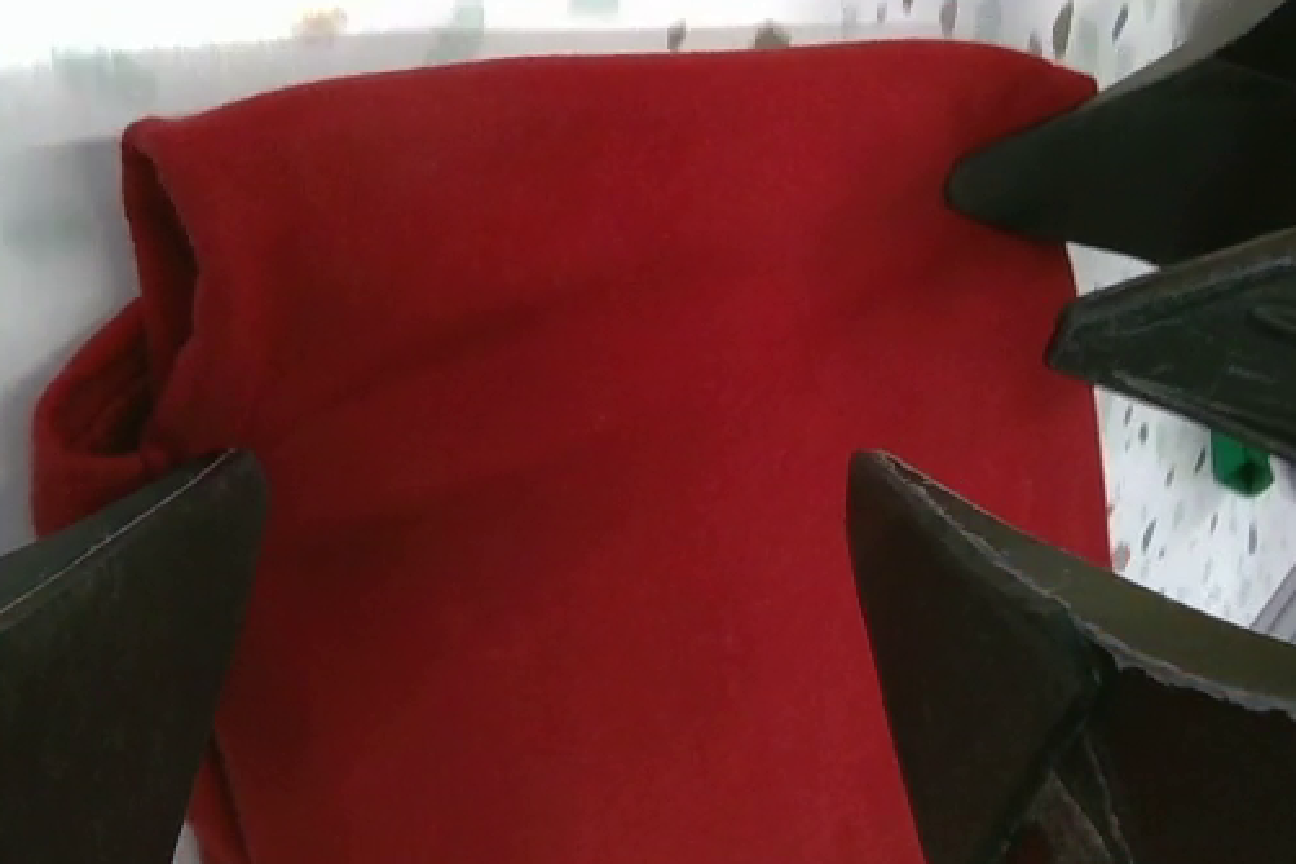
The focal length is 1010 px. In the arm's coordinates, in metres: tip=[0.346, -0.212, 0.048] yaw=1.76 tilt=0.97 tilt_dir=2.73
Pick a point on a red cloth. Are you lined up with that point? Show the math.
Red cloth: at (554, 334)
Spot straight below the gripper: (443, 438)
Error right in the image ≈ 0.022 m
Error up in the image ≈ 0.016 m
Image right, in the arm's axes = (cos(yaw), sin(yaw)) = (cos(1.76), sin(1.76)) = (-0.188, 0.982)
Image up, in the arm's axes = (-sin(yaw), cos(yaw)) = (-0.982, -0.188)
Move = error right · image right + error up · image up = 0.022 · (-0.188, 0.982) + 0.016 · (-0.982, -0.188) = (-0.020, 0.019) m
New position = tip + move = (0.346, -0.212) + (-0.020, 0.019) = (0.326, -0.193) m
Length of the move = √((-0.020)² + 0.019²) = 0.028 m
Lined up (within 0.02 m)? 0.028 ≥ 0.02, so no
